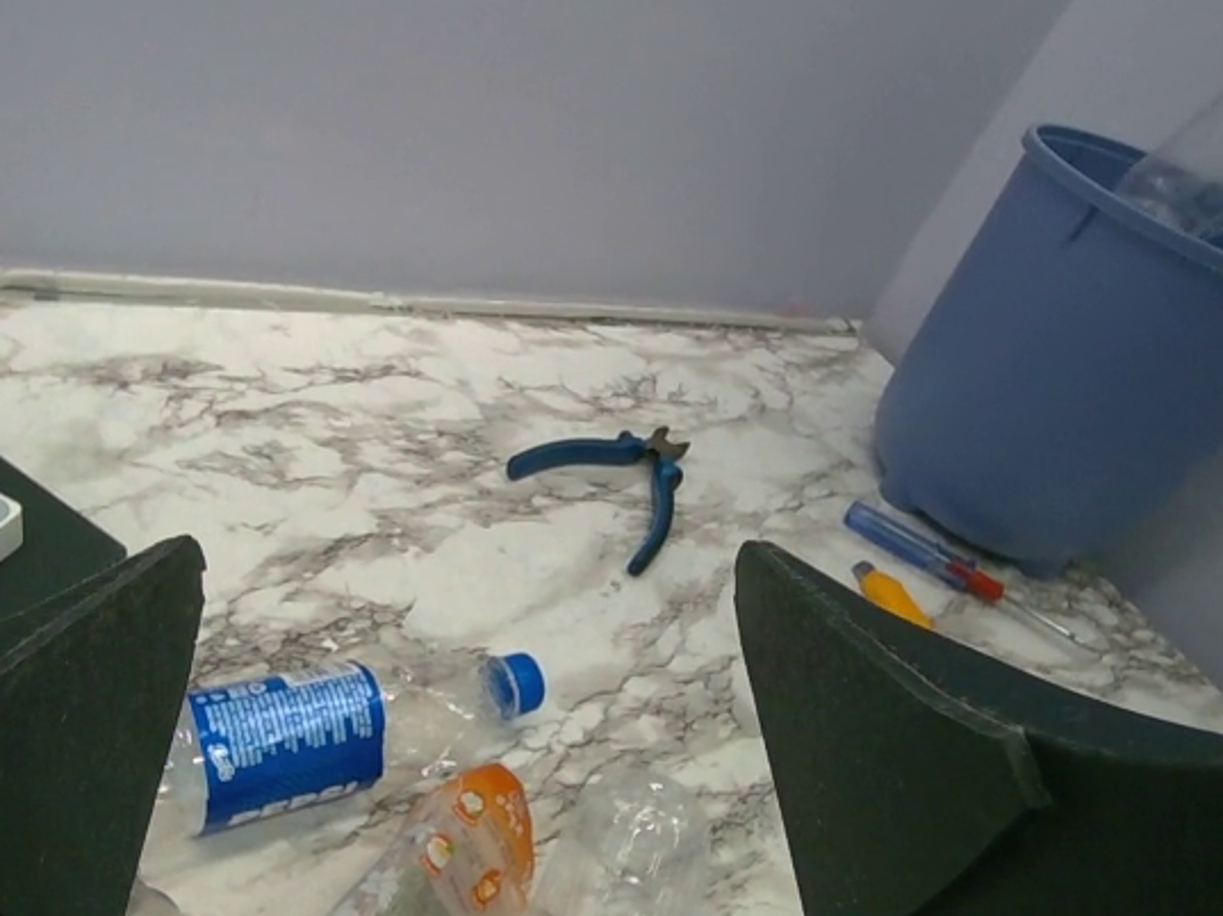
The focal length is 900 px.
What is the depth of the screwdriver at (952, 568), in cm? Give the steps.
Actual size ≈ 18.9 cm
Edges: (846, 512), (1072, 631)
Size in pixels = √((1072 − 846)² + (631 − 512)²) = 255 px
Depth = focal length × actual size / size in pixels = 900 × 18.9 / 255 = 66.7 cm
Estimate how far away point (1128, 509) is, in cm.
63.8
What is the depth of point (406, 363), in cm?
66.8
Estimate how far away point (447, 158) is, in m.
0.686
